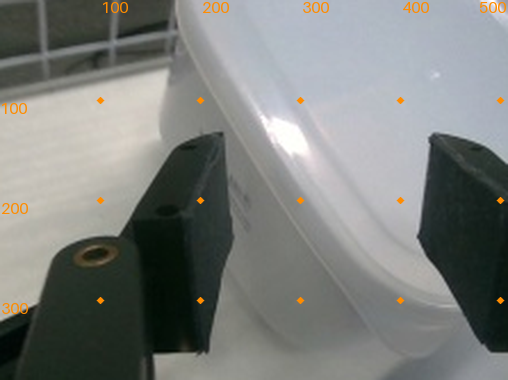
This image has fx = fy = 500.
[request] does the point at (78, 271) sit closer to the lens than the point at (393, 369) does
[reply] Yes.
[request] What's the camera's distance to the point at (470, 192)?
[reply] 9.0 cm.
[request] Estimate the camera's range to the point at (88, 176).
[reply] 40.9 cm.
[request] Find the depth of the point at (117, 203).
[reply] 40.1 cm.
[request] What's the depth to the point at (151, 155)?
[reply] 43.7 cm.
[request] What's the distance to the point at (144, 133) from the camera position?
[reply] 45.0 cm.
